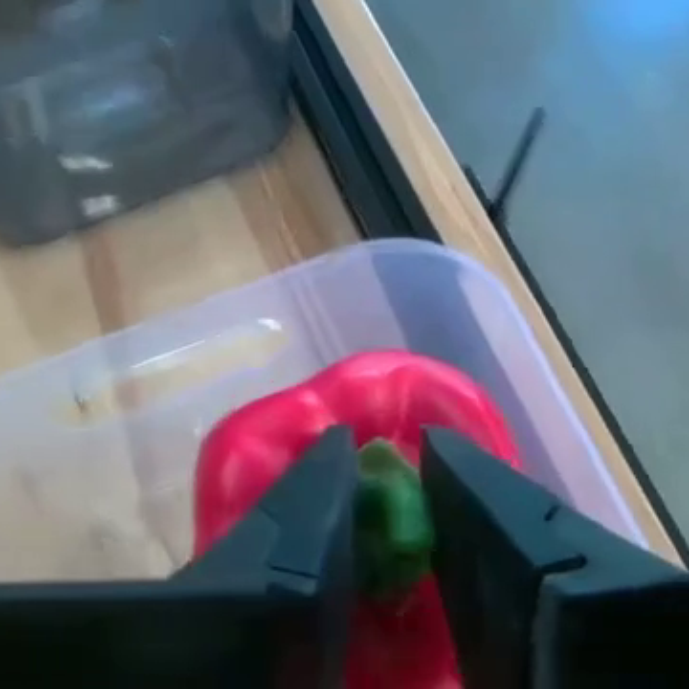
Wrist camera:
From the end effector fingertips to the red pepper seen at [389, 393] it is 0.011 meters.
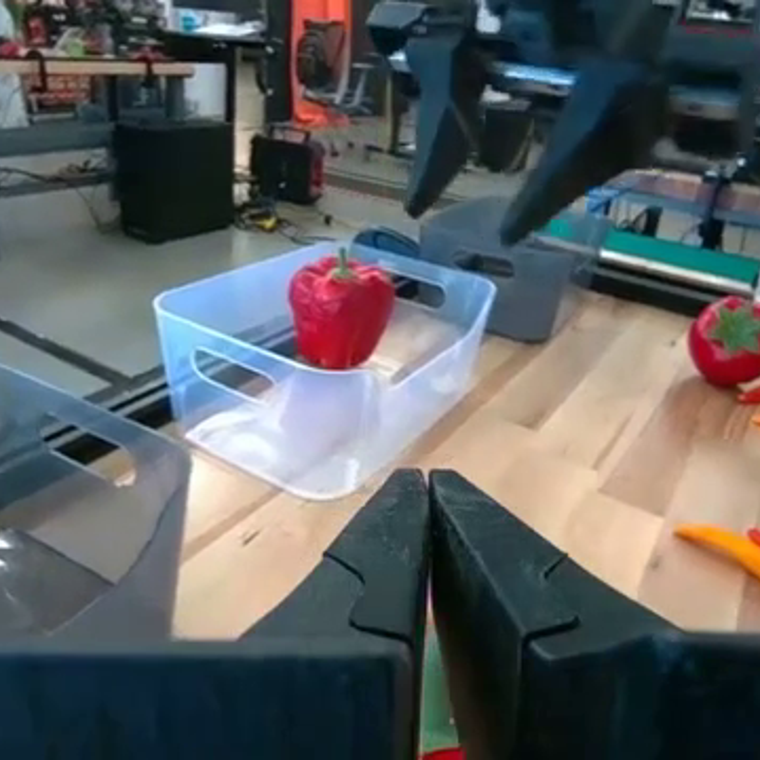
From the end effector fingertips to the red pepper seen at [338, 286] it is 0.365 meters.
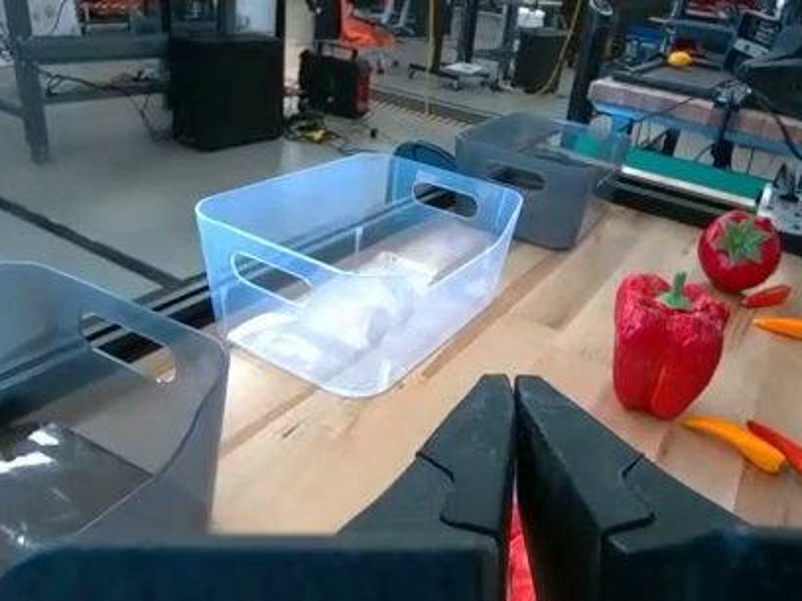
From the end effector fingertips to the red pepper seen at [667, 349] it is 0.260 meters.
